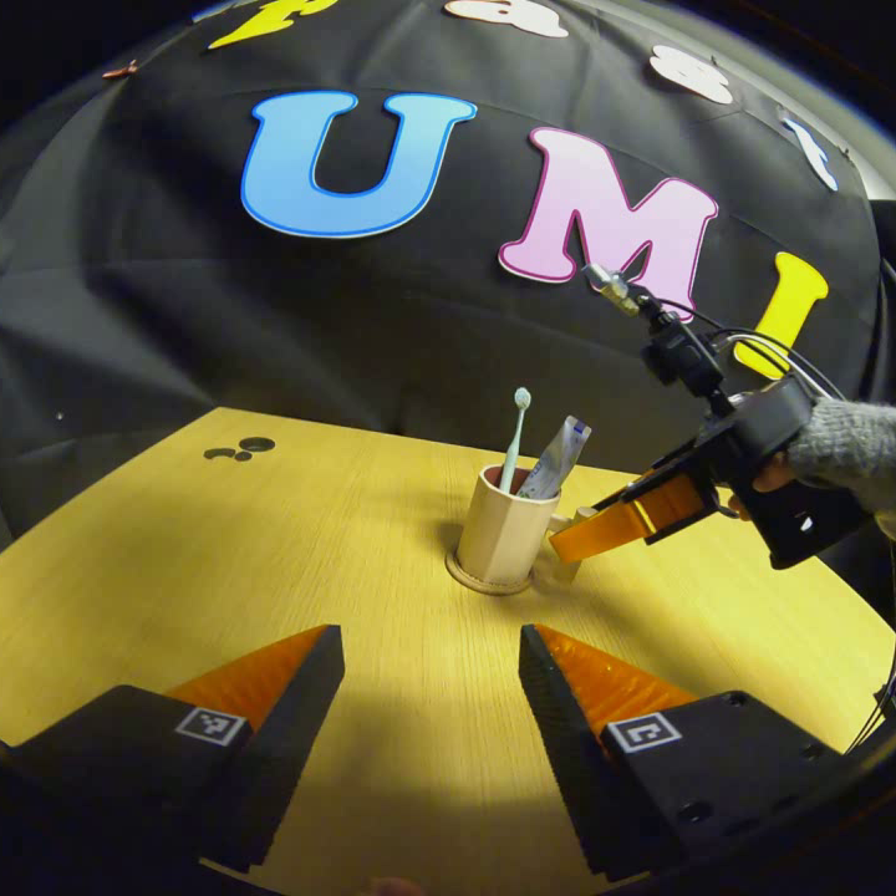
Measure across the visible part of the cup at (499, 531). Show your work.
Actual span ≈ 7.4 cm
Endpoints: (466, 519), (541, 547)
Apparent span = √((541 - 466)² + (547 - 519)²) = 80 px
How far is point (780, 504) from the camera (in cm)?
17.8
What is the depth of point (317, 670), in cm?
11.2
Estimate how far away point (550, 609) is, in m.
0.338
